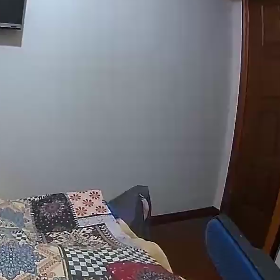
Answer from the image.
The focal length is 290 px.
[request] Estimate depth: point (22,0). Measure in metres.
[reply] Roughly 1.35 m.
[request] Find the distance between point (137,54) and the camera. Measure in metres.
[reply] Roughly 1.84 m.
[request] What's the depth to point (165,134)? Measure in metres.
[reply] Roughly 2.07 m.
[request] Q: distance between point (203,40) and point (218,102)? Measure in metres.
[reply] Roughly 0.51 m.
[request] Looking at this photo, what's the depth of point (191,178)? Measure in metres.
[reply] Roughly 2.29 m.
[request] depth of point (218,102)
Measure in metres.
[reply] Roughly 2.29 m.
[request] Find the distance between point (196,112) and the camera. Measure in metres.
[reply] Roughly 2.18 m.
